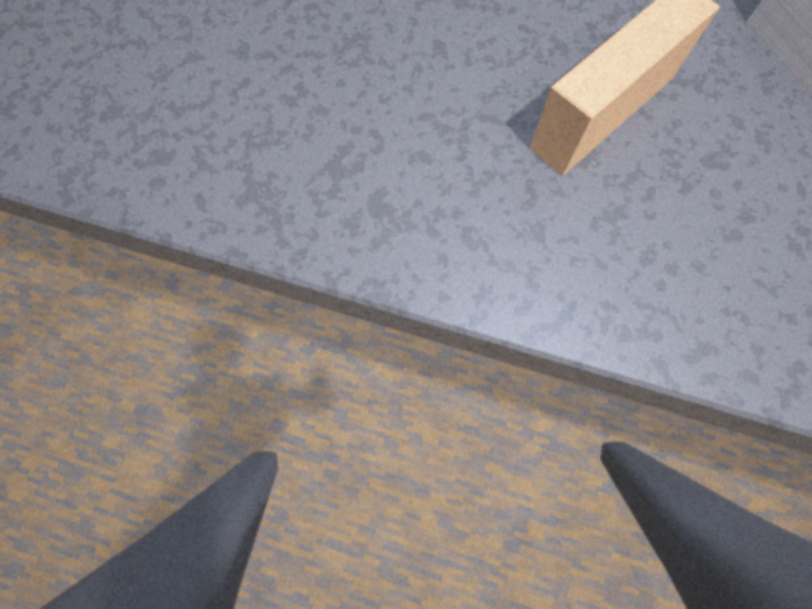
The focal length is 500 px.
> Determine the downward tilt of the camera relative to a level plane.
72 deg
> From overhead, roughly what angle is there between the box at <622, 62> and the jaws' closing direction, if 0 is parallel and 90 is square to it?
41 deg
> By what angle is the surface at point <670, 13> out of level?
0 deg
